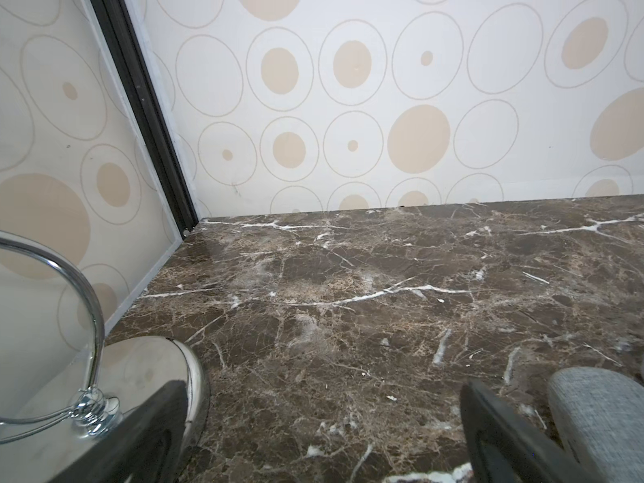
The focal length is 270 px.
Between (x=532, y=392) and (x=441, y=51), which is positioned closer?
(x=532, y=392)

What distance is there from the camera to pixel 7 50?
10.73 inches

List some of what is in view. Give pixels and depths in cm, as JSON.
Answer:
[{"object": "grey case", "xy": [619, 416], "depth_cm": 16.0}]

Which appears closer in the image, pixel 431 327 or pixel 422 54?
pixel 431 327

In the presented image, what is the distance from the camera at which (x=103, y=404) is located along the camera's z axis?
19.8 cm

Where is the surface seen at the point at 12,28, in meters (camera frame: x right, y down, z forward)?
(-0.316, -0.204, 0.278)

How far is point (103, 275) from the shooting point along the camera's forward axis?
0.368 m

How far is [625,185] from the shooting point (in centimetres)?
48.5

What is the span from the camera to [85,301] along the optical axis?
18.8cm

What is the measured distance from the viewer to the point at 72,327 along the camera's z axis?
1.046ft

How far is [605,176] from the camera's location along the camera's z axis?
481 mm

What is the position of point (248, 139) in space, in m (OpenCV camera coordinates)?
(-0.128, -0.166, 0.475)

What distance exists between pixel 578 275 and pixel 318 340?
0.303 m

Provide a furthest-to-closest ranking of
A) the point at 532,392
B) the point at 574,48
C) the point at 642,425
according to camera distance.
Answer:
the point at 574,48
the point at 532,392
the point at 642,425

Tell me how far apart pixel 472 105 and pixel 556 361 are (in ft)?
1.208

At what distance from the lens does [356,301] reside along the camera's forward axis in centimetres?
30.4

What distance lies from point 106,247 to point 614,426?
1.711 feet

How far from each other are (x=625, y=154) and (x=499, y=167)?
205mm
